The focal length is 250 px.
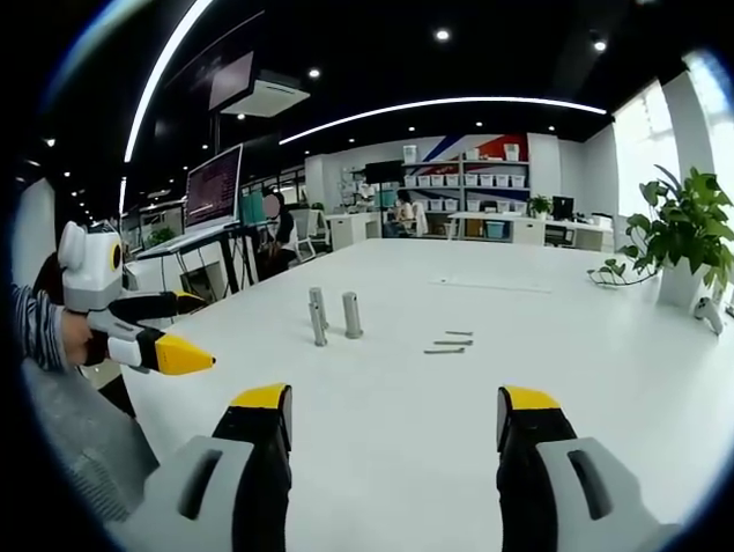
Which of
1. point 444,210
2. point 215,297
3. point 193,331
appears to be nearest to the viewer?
point 193,331

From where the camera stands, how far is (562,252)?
761 millimetres

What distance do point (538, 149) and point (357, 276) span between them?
5.54m

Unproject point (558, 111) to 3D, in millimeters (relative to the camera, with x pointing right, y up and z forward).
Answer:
(3731, 3337, 2866)

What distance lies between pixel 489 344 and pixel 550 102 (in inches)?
172.74

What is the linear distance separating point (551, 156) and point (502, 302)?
5.56 meters

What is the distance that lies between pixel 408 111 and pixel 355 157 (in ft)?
6.16

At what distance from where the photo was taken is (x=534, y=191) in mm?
4018

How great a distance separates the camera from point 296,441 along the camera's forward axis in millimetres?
173

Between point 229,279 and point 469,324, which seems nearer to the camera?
point 469,324

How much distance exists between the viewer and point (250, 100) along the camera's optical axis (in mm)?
2235

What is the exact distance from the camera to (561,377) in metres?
0.19

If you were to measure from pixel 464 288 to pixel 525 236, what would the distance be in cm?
246.3

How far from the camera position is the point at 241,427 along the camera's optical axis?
9.0cm

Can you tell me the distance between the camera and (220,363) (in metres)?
0.28

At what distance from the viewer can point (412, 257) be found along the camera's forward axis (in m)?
0.80

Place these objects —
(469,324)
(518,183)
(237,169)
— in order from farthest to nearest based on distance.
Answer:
(518,183) > (237,169) > (469,324)

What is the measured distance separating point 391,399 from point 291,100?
11.531 ft

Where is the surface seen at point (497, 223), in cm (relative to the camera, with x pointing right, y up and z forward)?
(254.8, 103.9, 425.2)

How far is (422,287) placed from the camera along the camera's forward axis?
52.1 centimetres

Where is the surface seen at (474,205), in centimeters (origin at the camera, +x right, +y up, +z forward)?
(224.7, 150.3, 466.8)

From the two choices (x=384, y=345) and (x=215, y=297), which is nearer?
(x=384, y=345)
